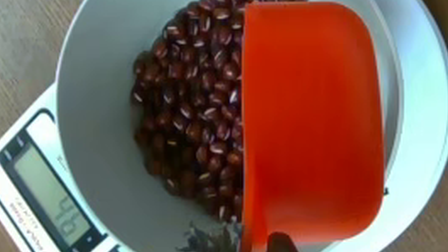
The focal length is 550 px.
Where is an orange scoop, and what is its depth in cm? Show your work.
Location: (313, 100)
Edges: (311, 2), (314, 240)
Size in pixels = √((314 − 311)² + (240 − 2)²) = 238 px
Actual size ≈ 5.0 cm
Depth = focal length × actual size ÷ size in pixels = 550 × 5.0 ÷ 238 = 11.6 cm
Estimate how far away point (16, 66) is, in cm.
29.8
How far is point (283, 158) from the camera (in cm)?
10.6
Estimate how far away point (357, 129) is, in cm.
10.9
